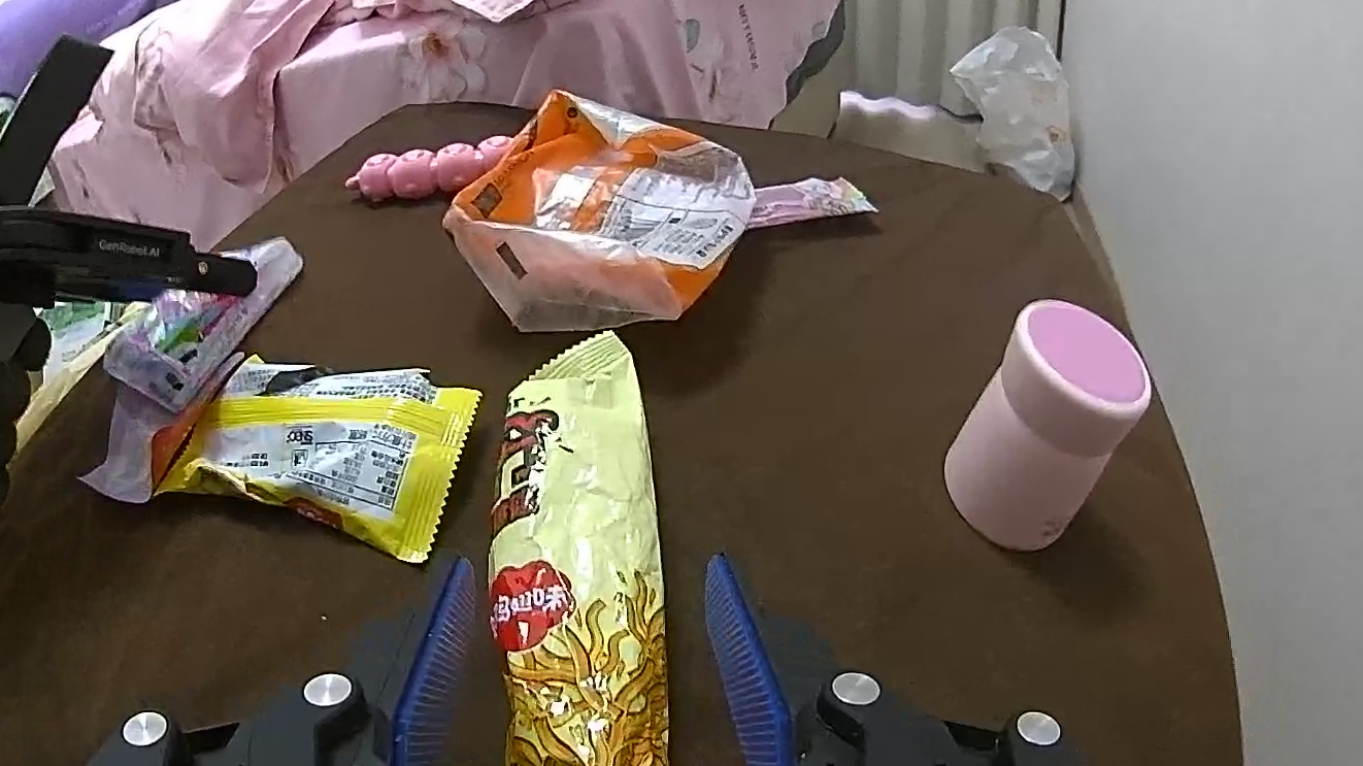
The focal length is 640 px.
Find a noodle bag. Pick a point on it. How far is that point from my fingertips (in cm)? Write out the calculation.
Where the fingertips would meet: at (594, 586), depth ≈ 12.9 cm
Noodle bag: at (584, 604), depth ≈ 14.1 cm
Forward = object depth − fingertip depth = 14.1 − 12.9 = 1.2 cm
Right of the fingertips ≈ -0.2 cm
Down from the fingertips ≈ 0.8 cm
Straight-line distance = √(forward² + right² + down²) = √(1.2² + (-0.2)² + 0.8²) = 1.5 cm
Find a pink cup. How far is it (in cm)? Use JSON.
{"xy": [1042, 429], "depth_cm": 14.6}
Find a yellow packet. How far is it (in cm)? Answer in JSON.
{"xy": [321, 455], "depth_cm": 19.9}
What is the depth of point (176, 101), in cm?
56.1
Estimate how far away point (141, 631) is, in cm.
16.6
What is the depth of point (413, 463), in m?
0.19
